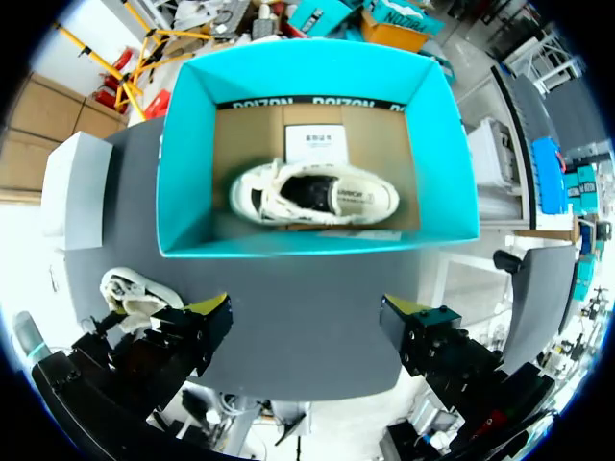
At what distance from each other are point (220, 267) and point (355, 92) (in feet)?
1.317

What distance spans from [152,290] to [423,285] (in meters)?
0.555

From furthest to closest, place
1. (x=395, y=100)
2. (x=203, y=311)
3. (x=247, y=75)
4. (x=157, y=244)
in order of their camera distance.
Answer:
(x=157, y=244), (x=395, y=100), (x=247, y=75), (x=203, y=311)

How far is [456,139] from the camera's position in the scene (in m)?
0.208

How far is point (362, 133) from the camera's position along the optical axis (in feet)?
1.120

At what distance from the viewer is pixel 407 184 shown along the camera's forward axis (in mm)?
342

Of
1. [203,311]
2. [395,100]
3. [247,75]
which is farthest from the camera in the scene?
[395,100]

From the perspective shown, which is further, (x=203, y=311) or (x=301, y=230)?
(x=301, y=230)

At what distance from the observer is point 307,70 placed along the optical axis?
0.251 metres

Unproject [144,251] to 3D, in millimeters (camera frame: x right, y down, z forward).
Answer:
(-363, 52, 346)

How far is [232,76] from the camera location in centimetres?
24.7

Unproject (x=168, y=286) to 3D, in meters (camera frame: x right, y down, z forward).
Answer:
(-0.295, 0.125, 0.347)

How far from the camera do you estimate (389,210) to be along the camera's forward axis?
29.6 cm

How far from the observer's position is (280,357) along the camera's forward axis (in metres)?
0.351

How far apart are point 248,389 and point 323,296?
1.008 feet

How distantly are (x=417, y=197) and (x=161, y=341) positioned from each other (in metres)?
0.403

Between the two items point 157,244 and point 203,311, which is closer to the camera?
point 203,311

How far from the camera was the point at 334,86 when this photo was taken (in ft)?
0.948

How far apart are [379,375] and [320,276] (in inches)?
11.37

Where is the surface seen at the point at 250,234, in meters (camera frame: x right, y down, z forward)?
(-0.097, 0.012, 0.338)

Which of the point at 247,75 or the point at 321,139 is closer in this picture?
the point at 247,75

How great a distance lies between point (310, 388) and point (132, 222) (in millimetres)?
560

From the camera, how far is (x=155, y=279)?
34.7 cm
